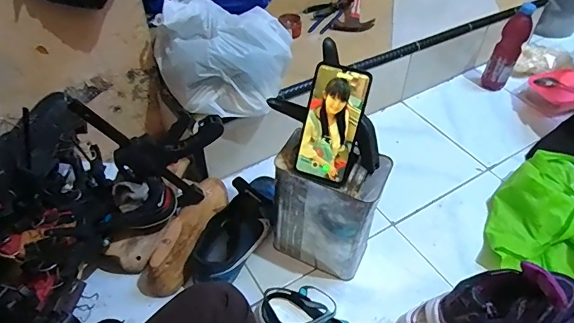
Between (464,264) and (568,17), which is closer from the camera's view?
(464,264)

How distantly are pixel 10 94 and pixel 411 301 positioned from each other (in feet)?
2.582

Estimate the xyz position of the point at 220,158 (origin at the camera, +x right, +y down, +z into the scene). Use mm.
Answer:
(-143, -7, 881)

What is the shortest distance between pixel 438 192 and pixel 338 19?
0.526m

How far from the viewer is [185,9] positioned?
2.430 feet

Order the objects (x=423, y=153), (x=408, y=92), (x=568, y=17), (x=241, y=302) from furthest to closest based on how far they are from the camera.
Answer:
(x=568, y=17) → (x=408, y=92) → (x=423, y=153) → (x=241, y=302)

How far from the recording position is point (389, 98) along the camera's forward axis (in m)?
1.072

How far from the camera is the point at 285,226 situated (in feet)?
2.353

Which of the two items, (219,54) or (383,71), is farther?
(383,71)

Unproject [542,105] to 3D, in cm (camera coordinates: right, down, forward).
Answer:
(68.2, -15.0, 109.2)

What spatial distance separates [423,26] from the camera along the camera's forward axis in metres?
1.065

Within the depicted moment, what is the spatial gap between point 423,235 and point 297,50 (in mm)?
531

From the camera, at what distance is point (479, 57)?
3.905 ft

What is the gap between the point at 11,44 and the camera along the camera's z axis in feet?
2.162

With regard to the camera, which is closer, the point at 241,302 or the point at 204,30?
the point at 241,302

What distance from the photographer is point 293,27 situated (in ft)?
3.338

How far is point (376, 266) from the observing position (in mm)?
764

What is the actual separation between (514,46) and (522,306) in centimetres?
72.4

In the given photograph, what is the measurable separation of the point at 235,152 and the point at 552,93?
850 mm

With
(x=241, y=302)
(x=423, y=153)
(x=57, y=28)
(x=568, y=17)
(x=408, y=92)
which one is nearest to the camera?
(x=241, y=302)

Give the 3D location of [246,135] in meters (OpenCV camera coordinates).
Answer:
(-0.087, -0.055, 0.879)

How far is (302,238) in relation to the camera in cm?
70.9

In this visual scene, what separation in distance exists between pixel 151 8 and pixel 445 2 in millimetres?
831
